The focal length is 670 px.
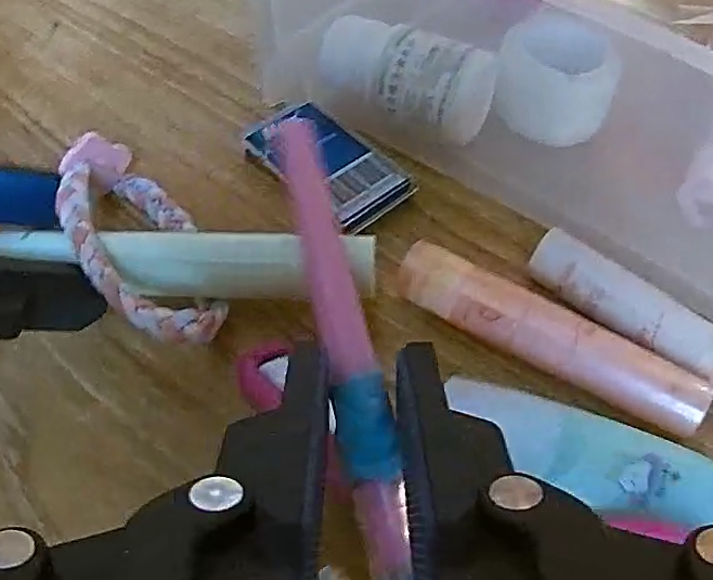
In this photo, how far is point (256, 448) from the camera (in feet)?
0.306

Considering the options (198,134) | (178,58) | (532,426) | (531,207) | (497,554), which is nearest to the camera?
(497,554)

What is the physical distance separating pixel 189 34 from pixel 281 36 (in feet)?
0.226

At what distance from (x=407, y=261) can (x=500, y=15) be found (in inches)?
2.55

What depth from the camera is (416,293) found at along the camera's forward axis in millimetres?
166

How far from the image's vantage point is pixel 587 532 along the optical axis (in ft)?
0.238

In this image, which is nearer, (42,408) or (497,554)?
(497,554)

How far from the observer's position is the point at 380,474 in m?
0.114

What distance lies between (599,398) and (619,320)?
2.0cm

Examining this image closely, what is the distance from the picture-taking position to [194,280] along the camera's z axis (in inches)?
6.04

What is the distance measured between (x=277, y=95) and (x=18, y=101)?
0.100 meters

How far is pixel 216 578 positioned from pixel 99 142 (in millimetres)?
135

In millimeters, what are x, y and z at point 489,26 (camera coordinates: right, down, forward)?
(30, -59, 141)

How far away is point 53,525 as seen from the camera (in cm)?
13.5

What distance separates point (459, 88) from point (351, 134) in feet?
0.141

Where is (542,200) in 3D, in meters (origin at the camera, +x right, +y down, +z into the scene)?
(0.050, -0.024, 0.175)

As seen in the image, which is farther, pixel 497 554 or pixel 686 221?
pixel 686 221

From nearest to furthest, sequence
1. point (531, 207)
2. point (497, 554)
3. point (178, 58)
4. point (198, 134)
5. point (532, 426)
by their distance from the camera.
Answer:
point (497, 554), point (532, 426), point (531, 207), point (198, 134), point (178, 58)

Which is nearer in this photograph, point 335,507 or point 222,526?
point 222,526

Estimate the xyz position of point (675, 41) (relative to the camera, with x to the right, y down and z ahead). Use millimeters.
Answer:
(65, -48, 116)

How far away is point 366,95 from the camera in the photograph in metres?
0.189

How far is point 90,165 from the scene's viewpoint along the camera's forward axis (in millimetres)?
167

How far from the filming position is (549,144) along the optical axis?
158mm
